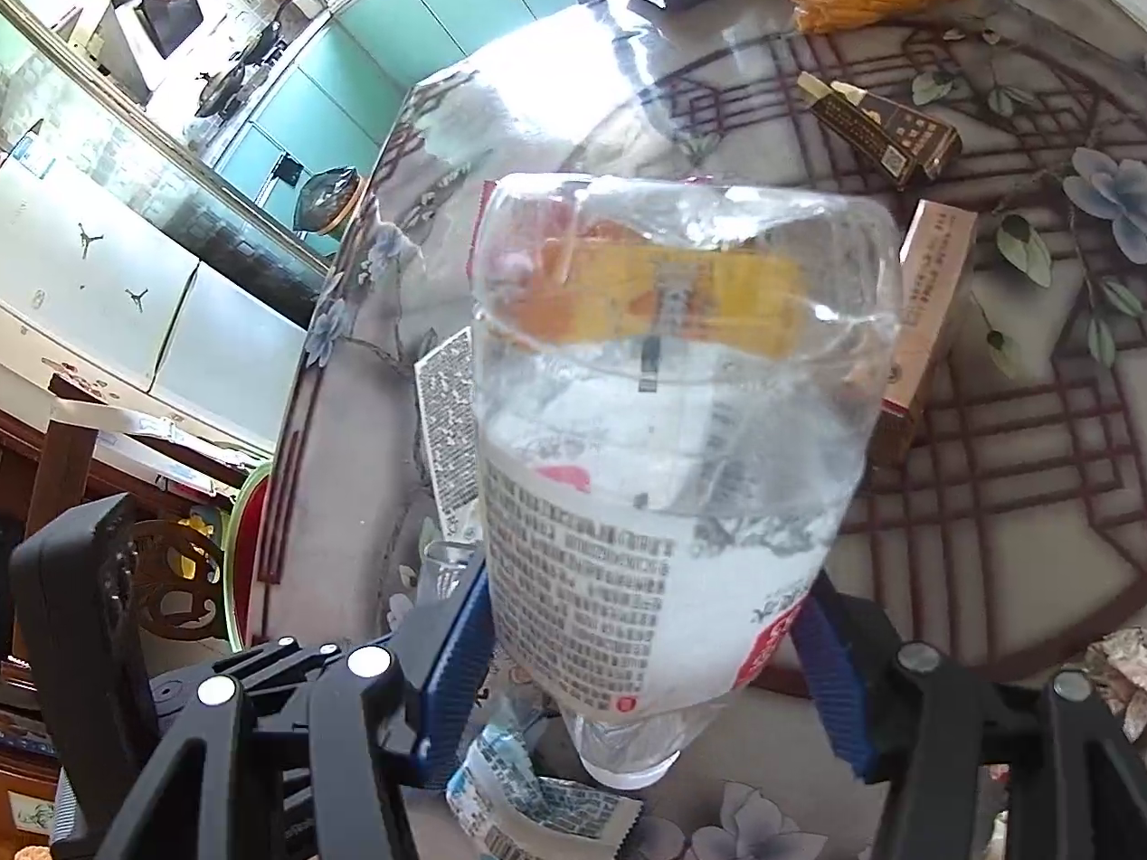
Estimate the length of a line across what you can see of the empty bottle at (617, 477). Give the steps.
Physical size: about 5.8 cm
Edge pixels: (477, 469), (853, 493)
Size in pixels = sqrt((853 - 477)^2 + (493 - 469)^2) = 377 px
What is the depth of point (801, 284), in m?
0.070
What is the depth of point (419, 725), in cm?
6.7
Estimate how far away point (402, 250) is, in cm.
41.7
